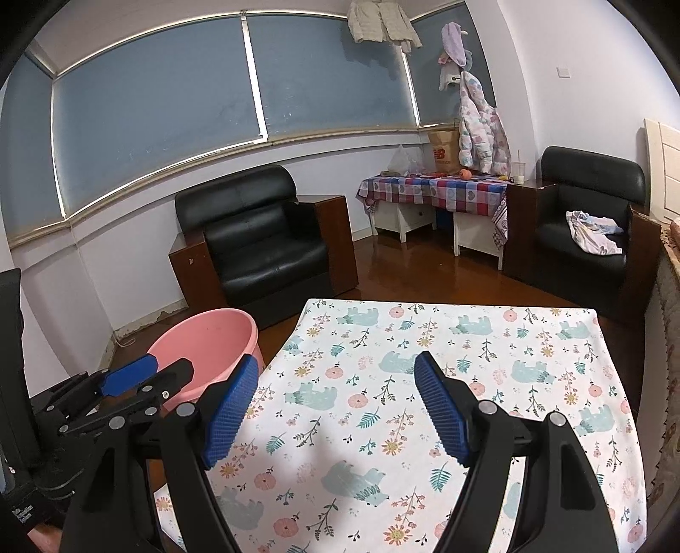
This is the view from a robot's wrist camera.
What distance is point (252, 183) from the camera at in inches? 60.2
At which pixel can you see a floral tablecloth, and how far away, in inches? (467, 361), 11.7 inches
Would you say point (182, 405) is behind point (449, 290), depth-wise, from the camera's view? no
